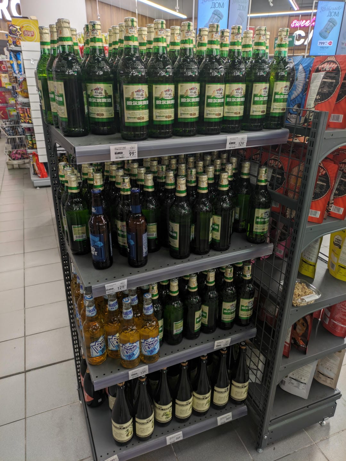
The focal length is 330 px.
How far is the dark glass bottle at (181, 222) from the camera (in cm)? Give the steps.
Opposite edges: (182, 175), (179, 259)
True size ≈ 27.5 cm
Size in the image = √((182 - 179)² + (259 - 175)²) = 84 px
Depth = focal length · true size / size in the image = 330 · 27.5 / 84 = 108.0 cm
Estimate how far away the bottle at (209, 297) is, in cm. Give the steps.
Opposite edges: (210, 269), (209, 333)
True size ≈ 24.7 cm
Size in the image = √((210 - 209)² + (333 - 269)²) = 64 px
Depth = focal length · true size / size in the image = 330 · 24.7 / 64 = 127.4 cm
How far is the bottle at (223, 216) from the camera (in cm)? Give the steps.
Opposite edges: (224, 171), (221, 251)
True size ≈ 27.3 cm
Size in the image = √((224 - 221)² + (251 - 171)²) = 80 px
Depth = focal length · true size / size in the image = 330 · 27.3 / 80 = 112.6 cm
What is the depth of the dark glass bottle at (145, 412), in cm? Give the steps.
Opposite edges: (144, 375), (144, 440)
True size ≈ 25.5 cm
Size in the image = 440 - 375 = 65 px
Depth = focal length · true size / size in the image = 330 · 25.5 / 65 = 129.5 cm
